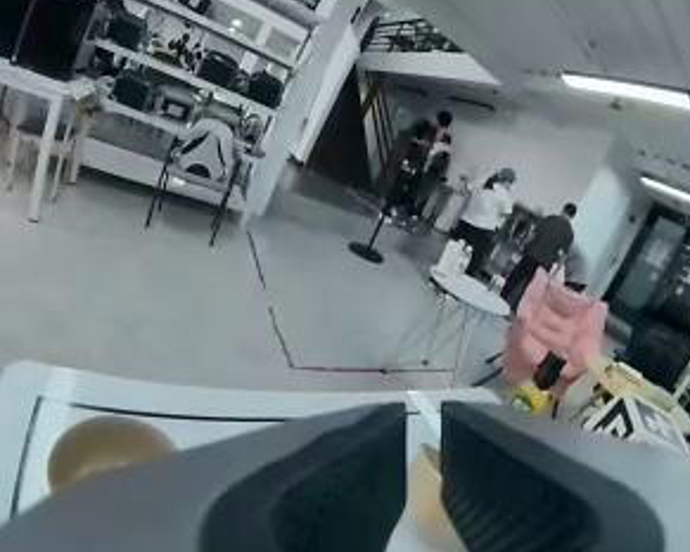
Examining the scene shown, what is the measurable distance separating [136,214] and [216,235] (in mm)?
592

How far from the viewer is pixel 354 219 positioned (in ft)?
12.947

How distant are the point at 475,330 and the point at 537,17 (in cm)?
288.5

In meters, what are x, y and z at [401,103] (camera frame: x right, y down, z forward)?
(0.758, -2.498, 4.740)

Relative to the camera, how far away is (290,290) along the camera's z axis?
2.458 metres

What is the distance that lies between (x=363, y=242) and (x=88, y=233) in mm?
2664

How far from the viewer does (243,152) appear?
261.1 cm

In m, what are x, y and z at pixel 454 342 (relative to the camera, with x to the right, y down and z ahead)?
(0.834, 0.533, 2.697)

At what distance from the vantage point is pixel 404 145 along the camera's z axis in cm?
437.3

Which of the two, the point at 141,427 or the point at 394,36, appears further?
the point at 394,36

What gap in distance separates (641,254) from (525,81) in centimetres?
280.4

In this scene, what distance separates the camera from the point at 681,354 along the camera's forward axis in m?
1.623

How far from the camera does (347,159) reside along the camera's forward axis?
499.5cm

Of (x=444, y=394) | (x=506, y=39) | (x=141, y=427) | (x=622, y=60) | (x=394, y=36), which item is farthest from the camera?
(x=394, y=36)

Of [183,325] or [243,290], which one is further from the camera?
[243,290]

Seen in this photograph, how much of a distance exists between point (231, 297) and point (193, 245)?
23.17 inches

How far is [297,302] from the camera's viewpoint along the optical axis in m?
2.347

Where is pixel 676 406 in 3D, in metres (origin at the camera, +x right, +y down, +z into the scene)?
(1.442, 0.648, 1.157)

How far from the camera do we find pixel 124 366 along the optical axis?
4.519 ft

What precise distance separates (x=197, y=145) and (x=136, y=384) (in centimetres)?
217.7

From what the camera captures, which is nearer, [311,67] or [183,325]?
[183,325]

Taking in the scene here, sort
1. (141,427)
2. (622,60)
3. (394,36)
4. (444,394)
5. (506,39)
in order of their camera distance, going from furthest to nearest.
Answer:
(394,36), (506,39), (622,60), (444,394), (141,427)

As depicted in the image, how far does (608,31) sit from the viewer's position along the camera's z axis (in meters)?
1.913
